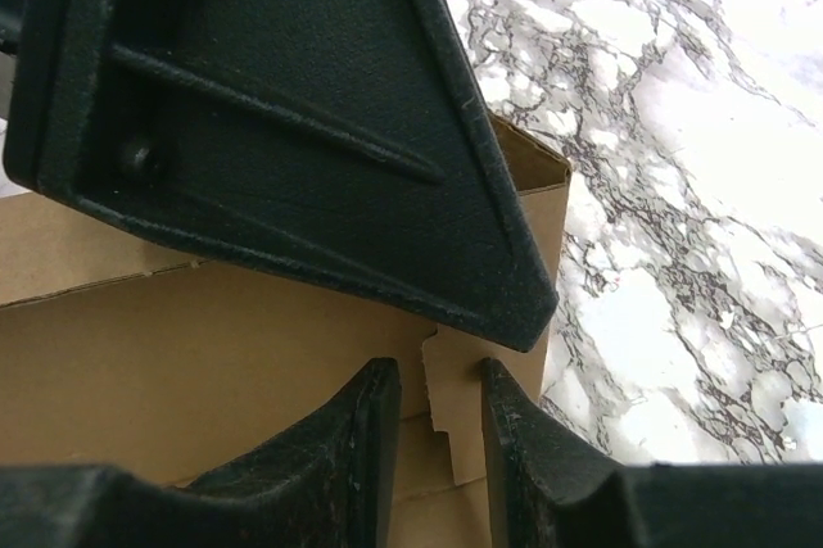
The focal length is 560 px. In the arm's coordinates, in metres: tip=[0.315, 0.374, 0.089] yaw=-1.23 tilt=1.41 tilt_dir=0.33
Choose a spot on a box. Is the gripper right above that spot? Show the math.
Box: pixel (123, 353)
Spot straight below the gripper: (438, 370)
Offset right in the image ≈ -0.069 m
Offset up in the image ≈ -0.008 m (measured in the arm's xy plane; from this camera angle, the point appears above the landing spot)
Image right, in the arm's axes = (cos(yaw), sin(yaw)) = (cos(-1.23), sin(-1.23)) = (0.334, -0.942)
Image up, in the arm's axes = (-sin(yaw), cos(yaw)) = (0.942, 0.334)
Move = offset right · image right + offset up · image up = -0.069 · (0.334, -0.942) + (-0.008) · (0.942, 0.334) = (-0.031, 0.062) m
New position = tip + move = (0.315, 0.374) + (-0.031, 0.062) = (0.284, 0.436) m
Length of the move = √((-0.031)² + 0.062²) = 0.069 m
Lined up (within 0.02 m)? 0.069 ≥ 0.02, so no
